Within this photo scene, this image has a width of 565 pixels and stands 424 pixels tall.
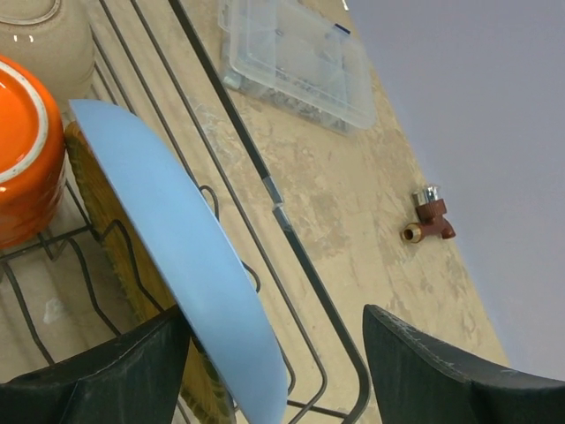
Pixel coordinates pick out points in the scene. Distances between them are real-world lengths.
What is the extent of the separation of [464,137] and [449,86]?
0.254ft

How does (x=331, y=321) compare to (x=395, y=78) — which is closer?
(x=331, y=321)

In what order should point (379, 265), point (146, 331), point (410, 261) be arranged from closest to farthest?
point (146, 331), point (379, 265), point (410, 261)

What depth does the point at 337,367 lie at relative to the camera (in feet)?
1.267

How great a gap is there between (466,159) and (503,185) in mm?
63

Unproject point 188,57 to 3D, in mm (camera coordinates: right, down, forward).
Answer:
(-98, -161, 400)

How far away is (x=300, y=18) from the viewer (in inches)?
18.67

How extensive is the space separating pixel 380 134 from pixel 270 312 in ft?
1.081

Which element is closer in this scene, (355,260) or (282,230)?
(282,230)

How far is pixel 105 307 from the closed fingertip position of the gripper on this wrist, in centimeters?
18.7

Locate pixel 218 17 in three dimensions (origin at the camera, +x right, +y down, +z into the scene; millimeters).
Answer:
(-73, -222, 437)

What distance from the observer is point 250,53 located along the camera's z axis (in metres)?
0.404

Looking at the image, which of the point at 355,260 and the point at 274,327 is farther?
the point at 355,260

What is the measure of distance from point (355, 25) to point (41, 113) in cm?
56.3

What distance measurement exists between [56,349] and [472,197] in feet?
1.801

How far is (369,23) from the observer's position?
2.026 ft

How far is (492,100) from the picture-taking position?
20.58 inches

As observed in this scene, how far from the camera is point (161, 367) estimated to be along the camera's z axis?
9.9 cm

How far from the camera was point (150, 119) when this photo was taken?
1.153 feet

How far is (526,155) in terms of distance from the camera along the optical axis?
20.07 inches

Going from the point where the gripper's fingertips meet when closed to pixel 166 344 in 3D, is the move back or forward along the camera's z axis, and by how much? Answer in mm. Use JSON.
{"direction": "back", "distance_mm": 41}

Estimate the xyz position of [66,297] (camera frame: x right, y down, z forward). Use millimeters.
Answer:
(-152, 60, 266)

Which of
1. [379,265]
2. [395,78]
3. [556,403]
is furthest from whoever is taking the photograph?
[395,78]

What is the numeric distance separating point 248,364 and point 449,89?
55.1 cm

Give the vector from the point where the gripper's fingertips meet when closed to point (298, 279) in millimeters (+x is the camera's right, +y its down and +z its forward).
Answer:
(19, 32, 248)

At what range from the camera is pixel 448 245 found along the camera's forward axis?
1.902 ft

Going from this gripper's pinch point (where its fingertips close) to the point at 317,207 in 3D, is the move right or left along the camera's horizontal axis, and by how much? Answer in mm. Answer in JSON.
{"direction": "right", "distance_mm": 42}
